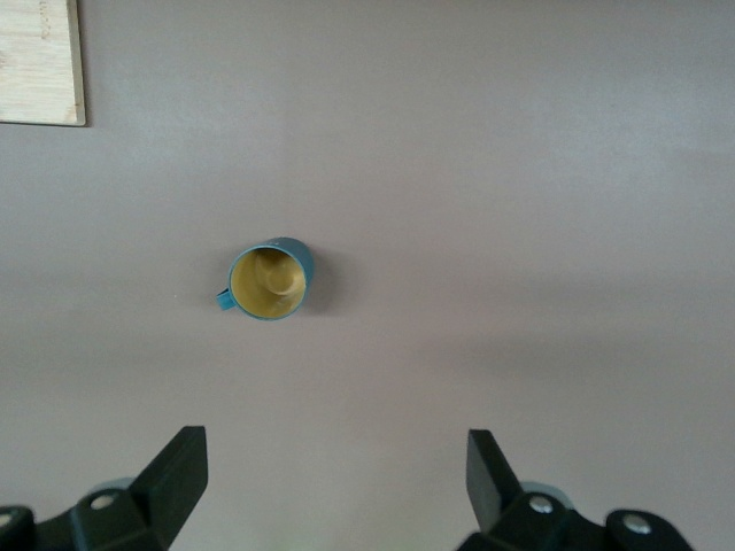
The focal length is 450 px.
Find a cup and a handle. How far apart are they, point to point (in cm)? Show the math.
Cup: pixel (271, 274), depth ≈ 56.0 cm
Handle: pixel (225, 301), depth ≈ 52.8 cm
Offset across the image ≈ 5.7 cm
Depth offset = 56.0 - 52.8 = 3.2 cm
Total distance = √(offset across the image² + depth offset²) = √(5.7² + 3.2²) = 6.5 cm
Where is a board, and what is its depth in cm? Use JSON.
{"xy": [41, 88], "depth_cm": 51.1}
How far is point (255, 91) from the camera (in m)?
0.518
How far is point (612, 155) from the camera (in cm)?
53.1
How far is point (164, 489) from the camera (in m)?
0.119
